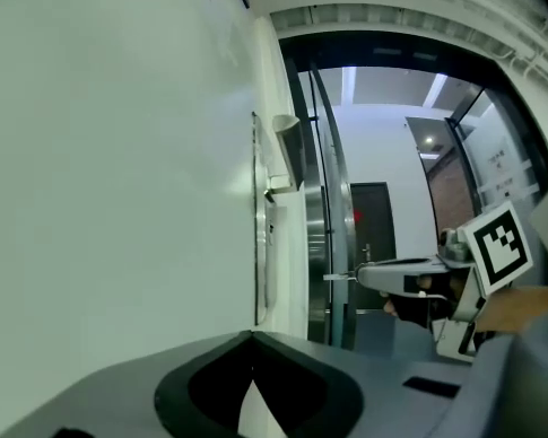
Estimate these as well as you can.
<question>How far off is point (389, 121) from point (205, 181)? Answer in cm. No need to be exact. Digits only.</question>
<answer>481</answer>
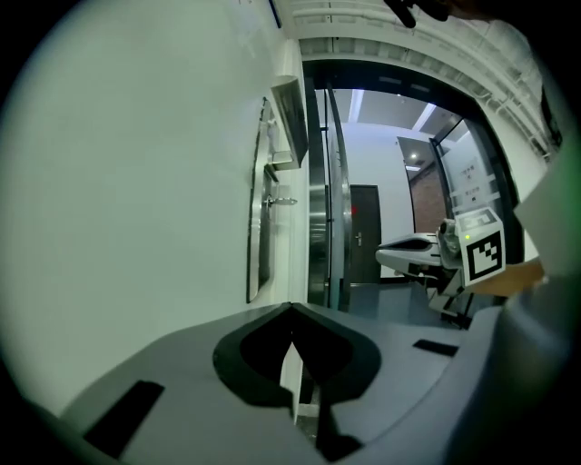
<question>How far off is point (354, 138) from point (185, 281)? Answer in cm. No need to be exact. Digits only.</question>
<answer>454</answer>
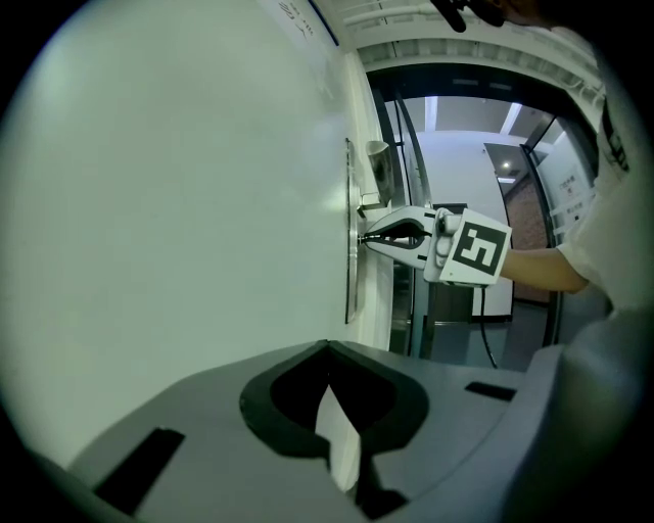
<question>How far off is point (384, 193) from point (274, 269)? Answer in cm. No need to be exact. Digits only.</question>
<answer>20</answer>
